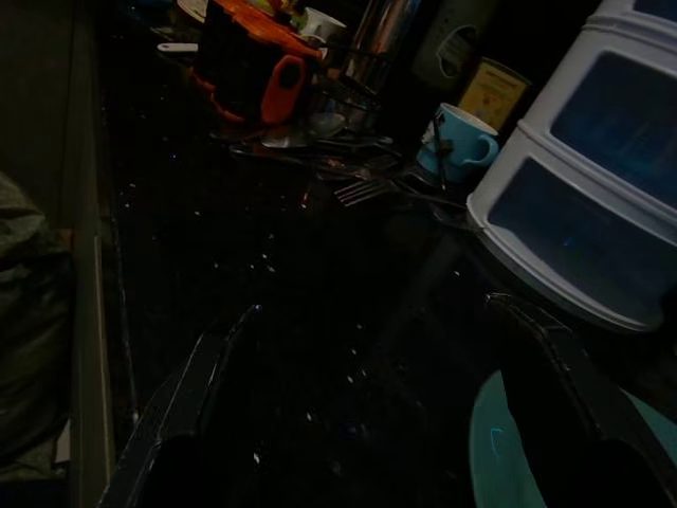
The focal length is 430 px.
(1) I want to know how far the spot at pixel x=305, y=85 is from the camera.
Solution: Approximately 0.480 m.
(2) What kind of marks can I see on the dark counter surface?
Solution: The shiny black surface is dotted with small pale specks.
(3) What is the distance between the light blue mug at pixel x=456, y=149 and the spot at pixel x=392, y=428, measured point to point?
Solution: Approximately 0.465 m.
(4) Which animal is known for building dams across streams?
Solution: Beavers are known for building dams across streams.
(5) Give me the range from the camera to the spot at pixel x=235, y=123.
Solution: Approximately 0.466 m.
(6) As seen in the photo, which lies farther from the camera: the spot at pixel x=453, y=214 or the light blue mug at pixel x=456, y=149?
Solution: The light blue mug at pixel x=456, y=149.
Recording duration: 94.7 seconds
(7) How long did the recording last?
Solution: 94.7 seconds
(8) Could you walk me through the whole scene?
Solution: A dark, glossy countertop stretches away under dim light, with forks, spoons and other utensils piled toward the back. Near them are a light blue mug, a yellow container, an orange and black object and a white drawer unit. Two dark gripper fingers reach in from the bottom, and part of a teal round item shows at the lower right.
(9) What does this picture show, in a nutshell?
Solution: It shows a dimly lit black counter with scattered cutlery, a blue mug and a white drawer unit, seen from between two gripper fingers.
